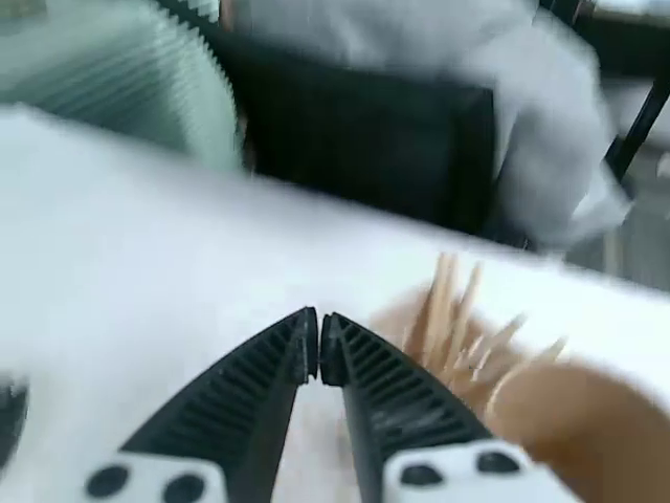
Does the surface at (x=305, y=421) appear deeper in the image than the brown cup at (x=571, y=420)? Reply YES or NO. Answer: YES.
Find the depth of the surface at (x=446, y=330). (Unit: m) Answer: 0.256 m.
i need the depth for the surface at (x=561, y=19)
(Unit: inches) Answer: 43.7 in.
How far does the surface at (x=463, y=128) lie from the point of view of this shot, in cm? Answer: 48.9 cm.
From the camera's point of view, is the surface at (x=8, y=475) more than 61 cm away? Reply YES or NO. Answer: NO.
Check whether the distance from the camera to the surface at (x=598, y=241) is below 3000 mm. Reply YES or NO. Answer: YES.
